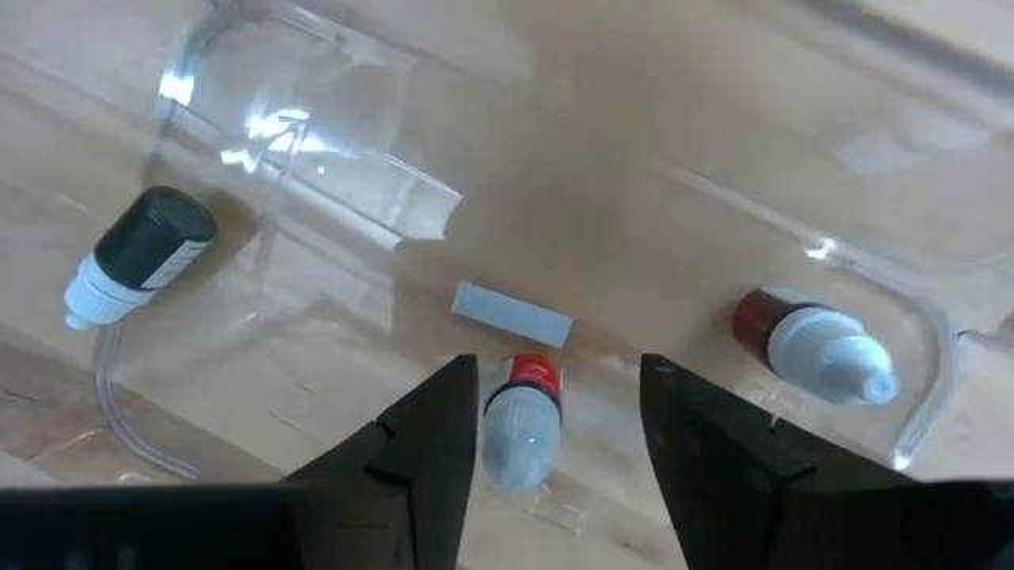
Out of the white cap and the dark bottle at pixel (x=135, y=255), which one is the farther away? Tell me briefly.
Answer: The dark bottle lies farther out.
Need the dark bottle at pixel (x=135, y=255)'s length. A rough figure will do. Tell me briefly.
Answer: Roughly 5 centimeters at its longest.
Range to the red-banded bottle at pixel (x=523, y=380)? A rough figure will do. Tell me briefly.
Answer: The depth is 12 centimeters.
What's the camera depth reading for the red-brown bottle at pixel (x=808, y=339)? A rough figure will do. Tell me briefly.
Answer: About 10 centimeters.
